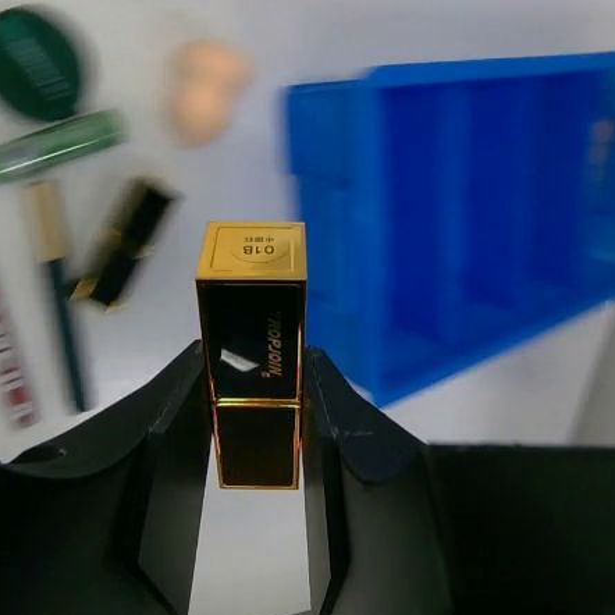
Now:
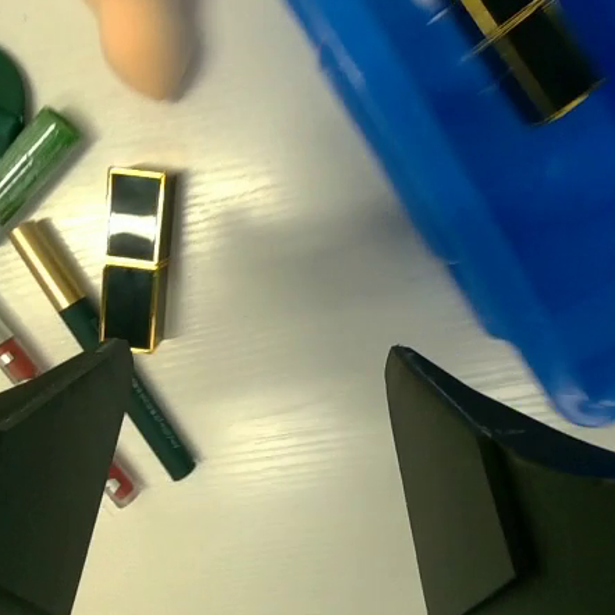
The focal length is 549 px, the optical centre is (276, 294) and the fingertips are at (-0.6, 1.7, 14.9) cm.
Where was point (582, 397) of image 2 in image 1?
[381, 388]
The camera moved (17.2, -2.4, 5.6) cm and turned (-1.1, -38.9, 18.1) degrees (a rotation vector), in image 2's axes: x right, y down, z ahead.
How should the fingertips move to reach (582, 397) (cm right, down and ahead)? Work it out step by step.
Match in image 1: (381, 388)
Lens distortion: small
Corrected for the turn = (381, 388) rotated by (1.1, 38.9, -18.1) degrees = (959, 285)
Parallax in x = 959 − 582 = 377 px
Pixels from centre = 959 − 276 = 683 px
Depth = (focal length × move right − pixels from centre × move ahead) ÷ parallax = (549 × 17.2 − 683 × 5.6) ÷ 377 = (9442.8 − 3824.8) ÷ 377 = 5618 ÷ 377 = 14.9 cm
Right of the camera = (x − centre x) × depth ÷ focal length = (582 − 276) × 14.9 ÷ 549 = 8.3 cm
Down from the camera = (y − centre y) × depth ÷ focal length = (397 − 294) × 14.9 ÷ 549 = 2.8 cm
From the fingertips = (right, down, depth) − fingertips = (8.3, 2.8, 14.9) − (-0.6, 1.7, 14.9) = (8.9, 1.1, 0.0) cm
Would closing now pinch that exact spot? no
